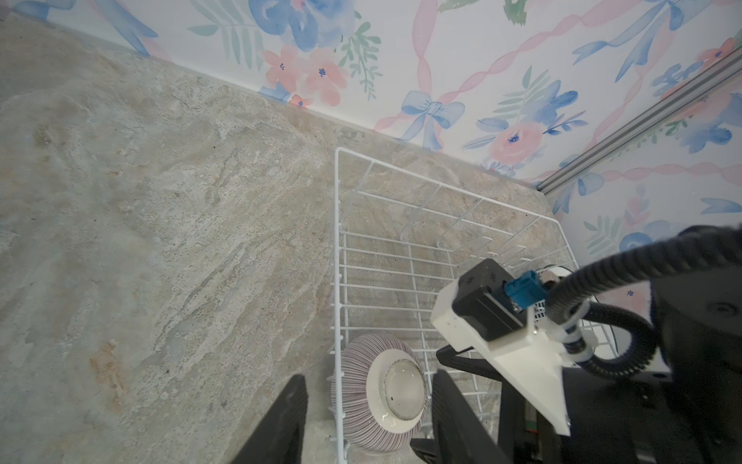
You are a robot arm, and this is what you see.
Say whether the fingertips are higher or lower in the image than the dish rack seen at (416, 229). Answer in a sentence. The fingertips are lower in the image.
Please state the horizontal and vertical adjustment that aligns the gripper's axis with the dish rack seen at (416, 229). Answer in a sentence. It's 98 mm right and 113 mm down in the gripper's frame.
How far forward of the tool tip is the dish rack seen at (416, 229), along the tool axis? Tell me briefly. Around 370 mm forward.
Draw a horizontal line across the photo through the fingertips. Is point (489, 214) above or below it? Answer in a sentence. In the photo, point (489, 214) is above the fingertips.
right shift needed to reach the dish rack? Yes
